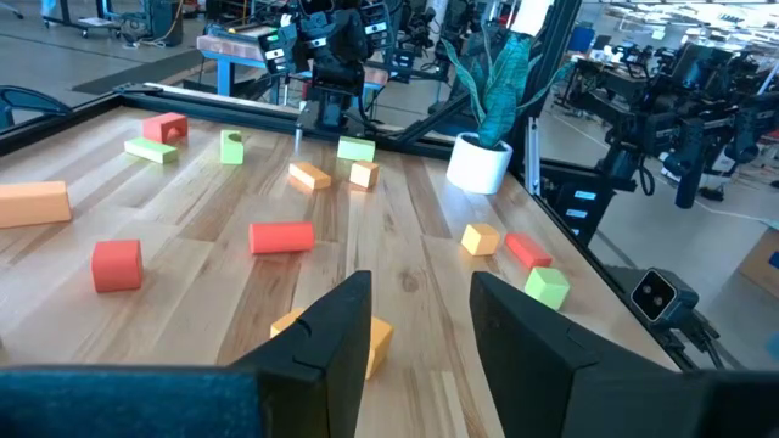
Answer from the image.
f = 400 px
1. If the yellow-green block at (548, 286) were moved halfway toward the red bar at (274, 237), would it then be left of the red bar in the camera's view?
no
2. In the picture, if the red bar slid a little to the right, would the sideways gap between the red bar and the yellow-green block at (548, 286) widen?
no
